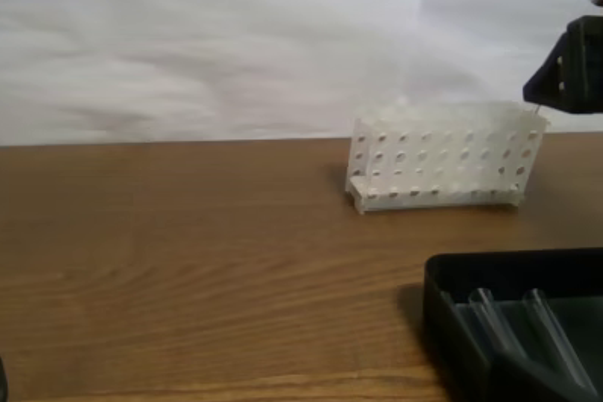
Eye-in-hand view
if the hand moves 0.19 meters straight ahead, does it still fall short of the rack @ [441, 158]
Reply YES or NO.
Answer: YES.
Give the along-axis distance from the fingertip plane to the tray @ [555, 261]. (in metres) Just the number.
Answer: 0.250
What's the sideways correction so the jaws line up with the tray @ [555, 261], in metres?
Answer: 0.220 to the right
For alignment with the rack @ [441, 158], what lateral step should the arm take, in metres?
Answer: 0.171 to the right
